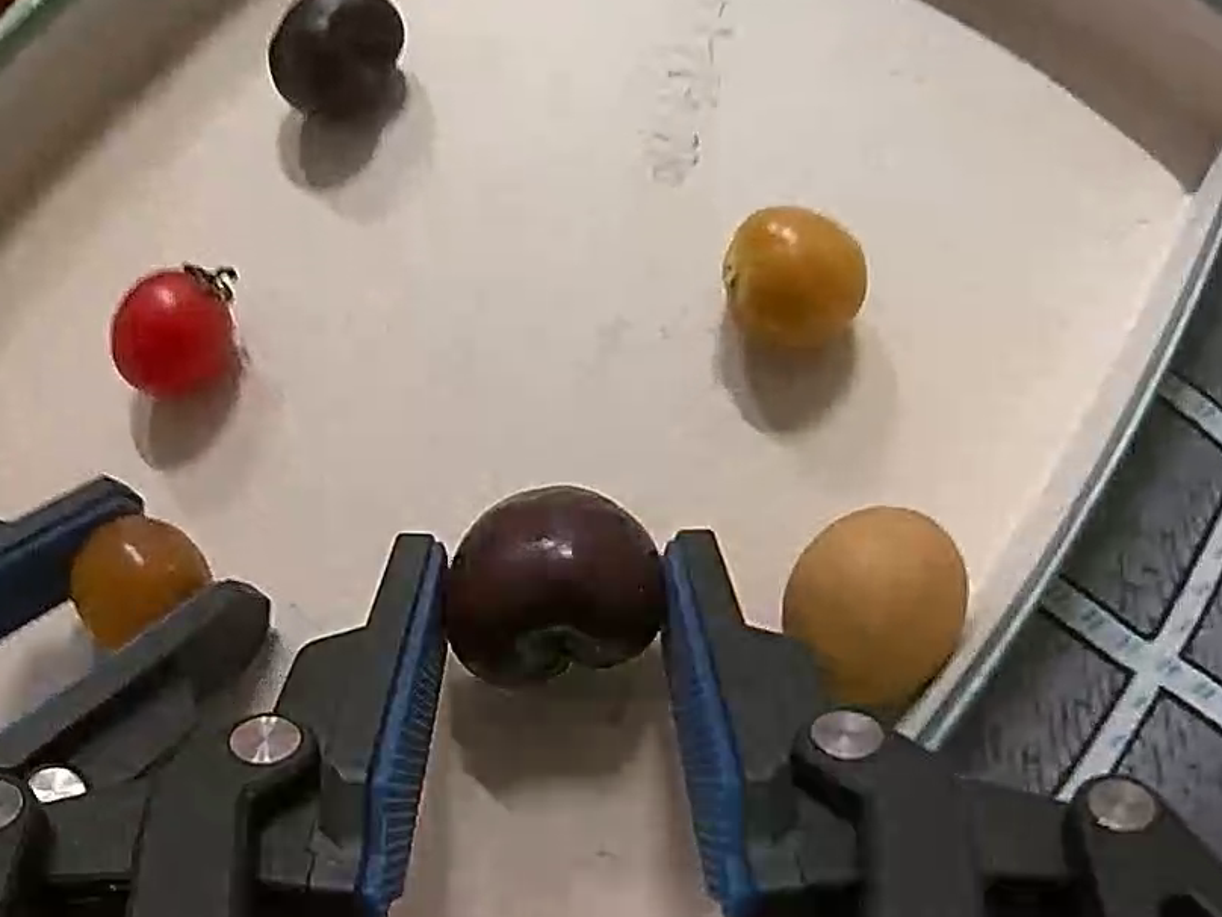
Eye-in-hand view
Input: Check whether the width of the yellow tomato at (793, 277) is under 10 mm.
Output: No.
Input: Taking depth into account, what's the distance between the dark purple tomato at (555, 596) and the yellow tomato at (793, 277), in mm? A rough figure will do.
Output: 57
Input: What's nearer the camera in this picture, the black tomato at (338, 44) or the dark purple tomato at (555, 596)?
Output: dark purple tomato
